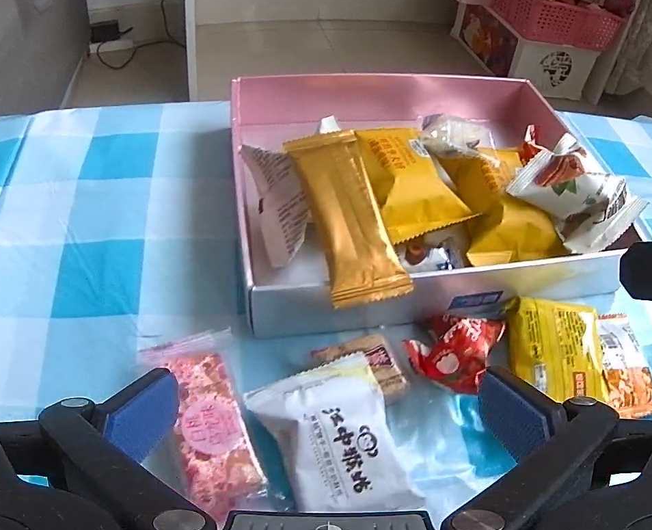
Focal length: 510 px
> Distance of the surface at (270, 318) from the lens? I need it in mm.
Approximately 261 mm
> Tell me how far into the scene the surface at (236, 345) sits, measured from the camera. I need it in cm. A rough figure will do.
Approximately 27 cm
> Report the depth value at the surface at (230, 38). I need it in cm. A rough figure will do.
Approximately 113 cm
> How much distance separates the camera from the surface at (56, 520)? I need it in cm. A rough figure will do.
Approximately 6 cm
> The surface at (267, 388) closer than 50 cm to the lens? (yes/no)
Yes
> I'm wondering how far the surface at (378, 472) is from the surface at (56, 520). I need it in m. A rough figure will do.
Approximately 0.18 m
